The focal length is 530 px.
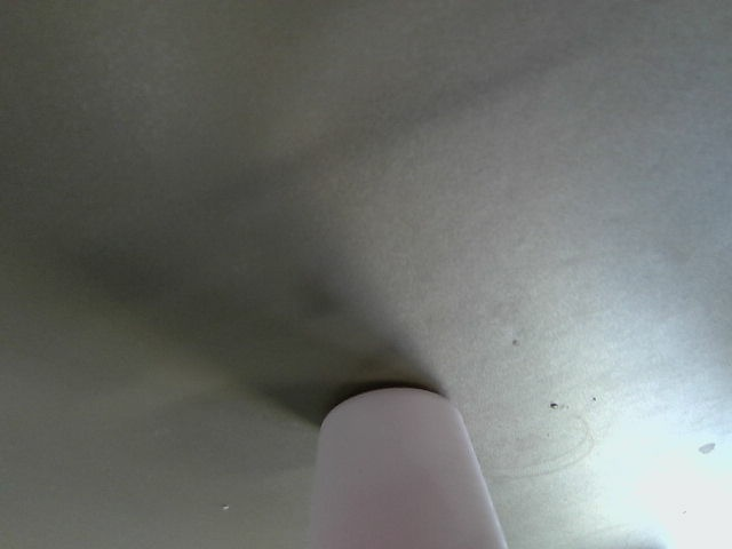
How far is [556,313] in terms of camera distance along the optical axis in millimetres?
170

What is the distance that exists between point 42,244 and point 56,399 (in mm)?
78

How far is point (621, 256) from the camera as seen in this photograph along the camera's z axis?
15.1 centimetres

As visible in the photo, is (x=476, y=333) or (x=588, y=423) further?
(x=588, y=423)

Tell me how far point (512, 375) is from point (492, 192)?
9.2 cm

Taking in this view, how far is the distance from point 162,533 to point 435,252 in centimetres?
25.2

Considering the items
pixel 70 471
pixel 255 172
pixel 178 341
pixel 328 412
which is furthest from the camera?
pixel 70 471

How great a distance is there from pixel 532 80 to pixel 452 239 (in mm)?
46

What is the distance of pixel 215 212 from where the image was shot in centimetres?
12.6

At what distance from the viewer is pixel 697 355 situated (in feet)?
0.646

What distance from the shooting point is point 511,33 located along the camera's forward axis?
0.329 ft

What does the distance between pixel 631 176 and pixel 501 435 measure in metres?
0.143

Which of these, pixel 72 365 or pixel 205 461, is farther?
pixel 205 461

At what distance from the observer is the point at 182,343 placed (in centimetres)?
16.4

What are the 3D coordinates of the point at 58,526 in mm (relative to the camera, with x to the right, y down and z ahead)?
(-161, 133, 275)

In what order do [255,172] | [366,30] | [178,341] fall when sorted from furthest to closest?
1. [178,341]
2. [255,172]
3. [366,30]

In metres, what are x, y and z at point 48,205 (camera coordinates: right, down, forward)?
(-0.072, -0.015, 0.120)

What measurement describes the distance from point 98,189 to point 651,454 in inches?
10.97

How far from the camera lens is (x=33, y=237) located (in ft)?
0.415

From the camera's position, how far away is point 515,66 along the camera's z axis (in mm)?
105

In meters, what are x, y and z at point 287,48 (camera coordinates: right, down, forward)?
(-0.015, -0.042, 0.098)

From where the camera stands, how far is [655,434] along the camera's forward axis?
0.250 meters
